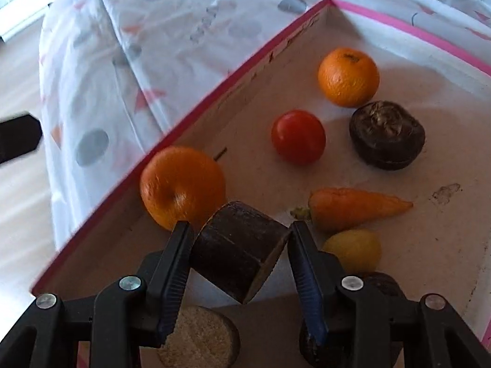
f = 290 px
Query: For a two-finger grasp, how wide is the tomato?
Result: 27 millimetres
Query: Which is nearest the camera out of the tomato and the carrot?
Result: The carrot
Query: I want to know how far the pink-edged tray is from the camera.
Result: 118 millimetres
